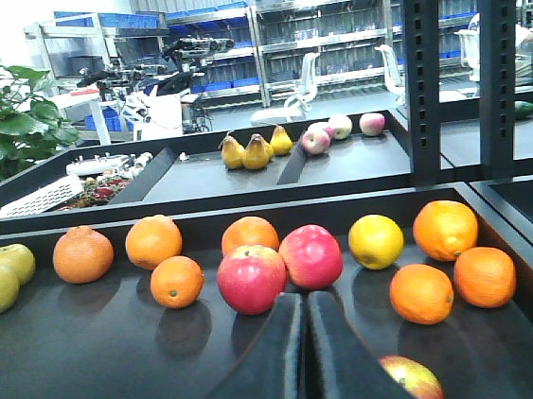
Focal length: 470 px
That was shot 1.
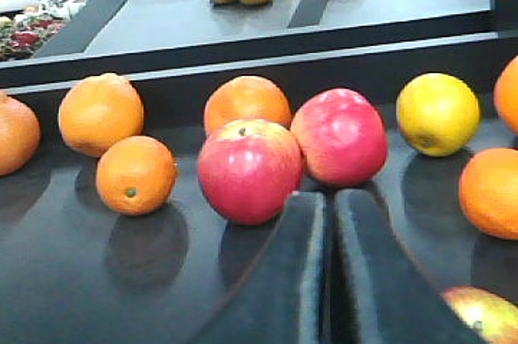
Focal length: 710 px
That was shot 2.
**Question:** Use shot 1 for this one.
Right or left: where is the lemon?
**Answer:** right

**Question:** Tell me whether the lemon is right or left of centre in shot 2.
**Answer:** right

